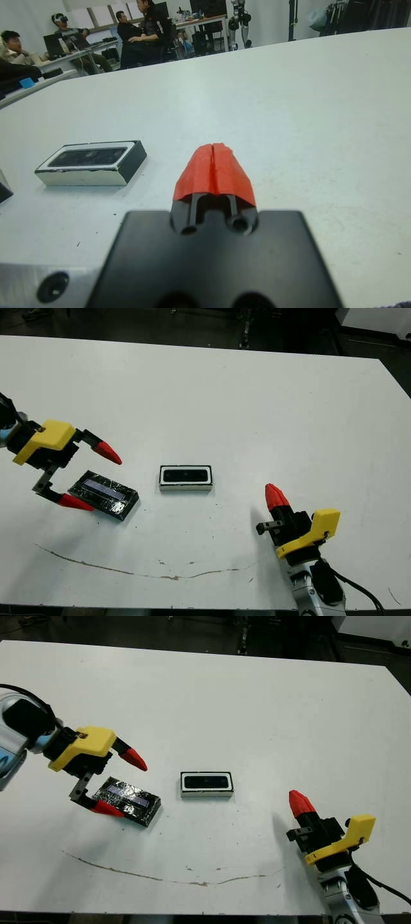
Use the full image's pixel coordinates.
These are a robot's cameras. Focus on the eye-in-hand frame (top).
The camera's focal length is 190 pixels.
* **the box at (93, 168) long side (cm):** 11.1
